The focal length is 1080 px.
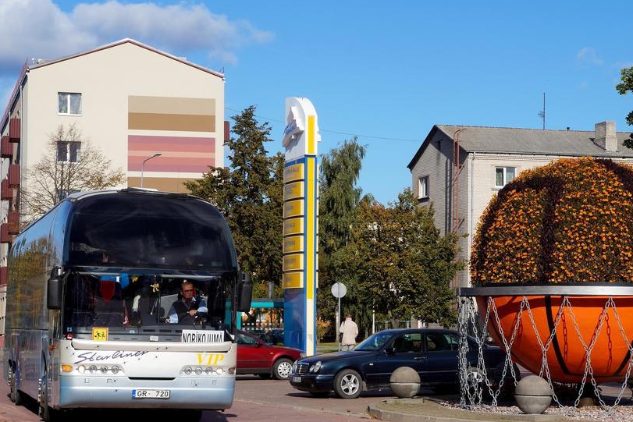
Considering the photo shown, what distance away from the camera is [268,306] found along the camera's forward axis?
52894mm

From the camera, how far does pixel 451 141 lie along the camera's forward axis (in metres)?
61.1

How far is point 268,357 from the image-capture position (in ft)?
97.8

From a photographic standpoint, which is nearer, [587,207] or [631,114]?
[587,207]

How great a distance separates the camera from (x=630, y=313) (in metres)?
15.7

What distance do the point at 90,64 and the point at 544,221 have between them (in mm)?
59992

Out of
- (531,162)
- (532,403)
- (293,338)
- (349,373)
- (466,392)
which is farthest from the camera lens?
(531,162)

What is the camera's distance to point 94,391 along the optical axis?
15.2m

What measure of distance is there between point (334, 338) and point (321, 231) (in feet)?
34.5

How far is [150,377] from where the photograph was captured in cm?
1530

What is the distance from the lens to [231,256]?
52.7 ft

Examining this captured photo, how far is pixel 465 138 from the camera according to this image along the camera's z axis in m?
61.3

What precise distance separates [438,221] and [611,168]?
46.5 meters

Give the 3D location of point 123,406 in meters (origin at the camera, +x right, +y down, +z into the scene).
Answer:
(-2.73, 2.77, 15.37)

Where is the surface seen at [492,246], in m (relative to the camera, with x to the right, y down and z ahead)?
(2.73, 0.56, 16.66)

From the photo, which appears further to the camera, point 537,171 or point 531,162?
point 531,162

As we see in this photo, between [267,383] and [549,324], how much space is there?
13.9 meters

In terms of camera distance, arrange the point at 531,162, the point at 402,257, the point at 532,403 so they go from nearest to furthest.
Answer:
1. the point at 532,403
2. the point at 402,257
3. the point at 531,162

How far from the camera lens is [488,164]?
195 ft

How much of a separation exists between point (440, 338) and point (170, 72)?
5305cm

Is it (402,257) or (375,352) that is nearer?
(375,352)

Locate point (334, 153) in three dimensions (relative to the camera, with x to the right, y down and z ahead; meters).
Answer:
(1.05, -3.36, 62.85)

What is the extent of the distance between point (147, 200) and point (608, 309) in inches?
276
